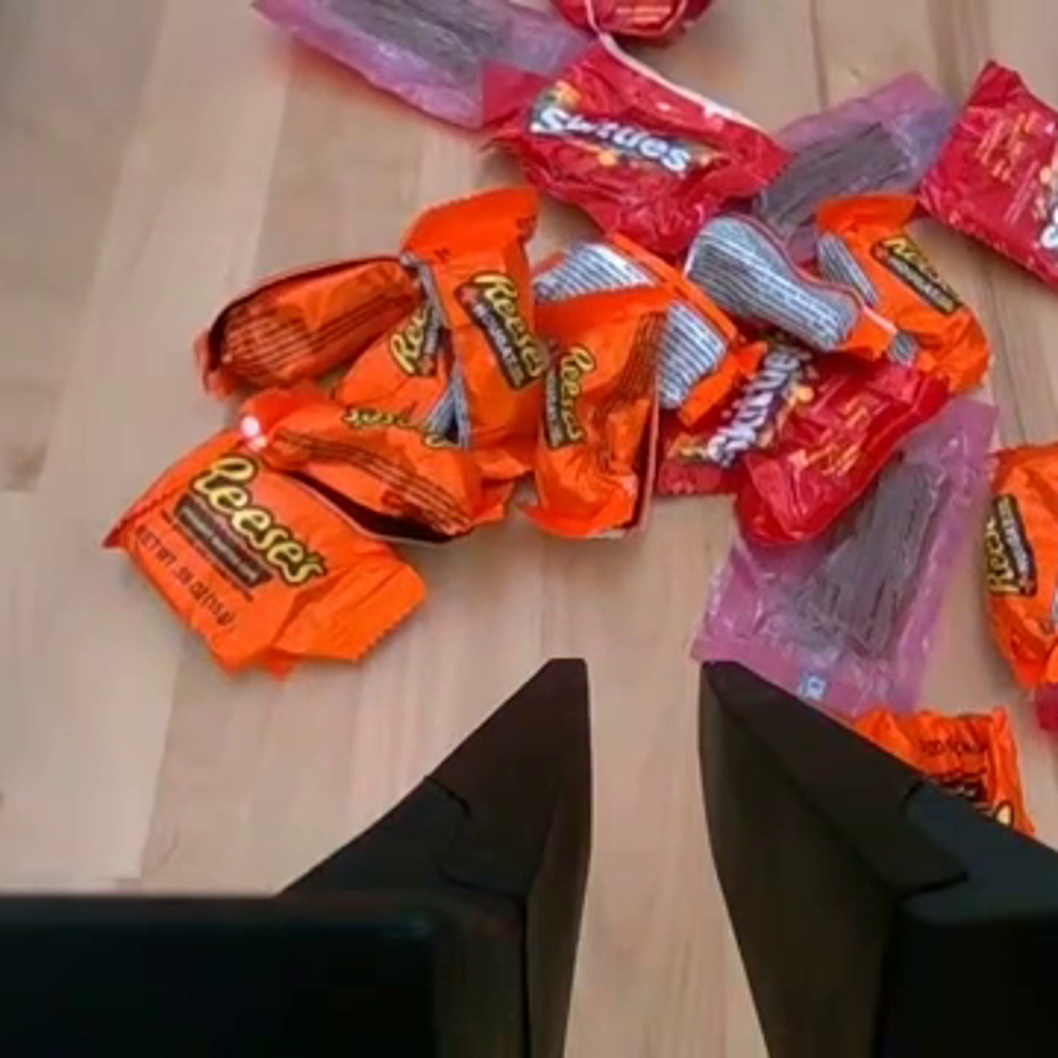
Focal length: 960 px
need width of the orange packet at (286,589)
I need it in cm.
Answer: 4.5
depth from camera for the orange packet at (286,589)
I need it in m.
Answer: 0.241
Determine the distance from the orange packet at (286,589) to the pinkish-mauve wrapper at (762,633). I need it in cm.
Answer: 12.7
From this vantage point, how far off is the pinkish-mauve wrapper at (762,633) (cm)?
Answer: 26.3
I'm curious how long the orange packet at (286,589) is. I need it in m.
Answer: 0.070
